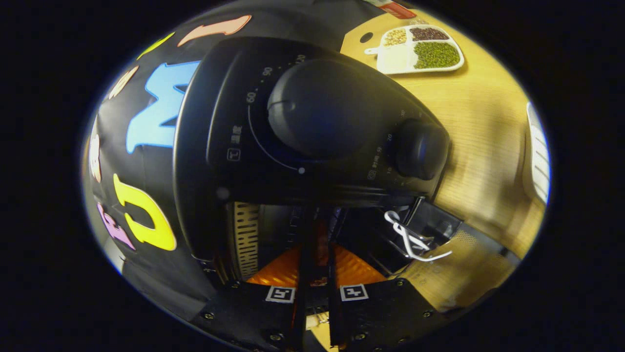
**Question:** What's the depth of the oven at [312, 127] in this frame?
A) 3.2 cm
B) 5.0 cm
C) 2.1 cm
**Answer:** B

**Question:** I need to know which of the spot at pixel [329, 274] and the spot at pixel [318, 125] is farther from the camera.
A) the spot at pixel [329, 274]
B) the spot at pixel [318, 125]
**Answer:** A

**Question:** Guess how far the spot at pixel [302, 201] is from the lens.
A) 6.5 cm
B) 1.7 cm
C) 3.3 cm
**Answer:** A

**Question:** How far off is the spot at pixel [224, 96] from whoever took this picture?
A) 8.4 cm
B) 2.0 cm
C) 4.1 cm
**Answer:** C

**Question:** Give an estimate of the distance between the oven at [312, 127] and the spot at pixel [294, 191].
A) 2.9 cm
B) 1.5 cm
C) 0.8 cm
D) 5.5 cm
**Answer:** A

**Question:** Give me the direct distance from the spot at pixel [379, 103] to the spot at pixel [224, 96].
A) 6.6 cm
B) 3.0 cm
**Answer:** A

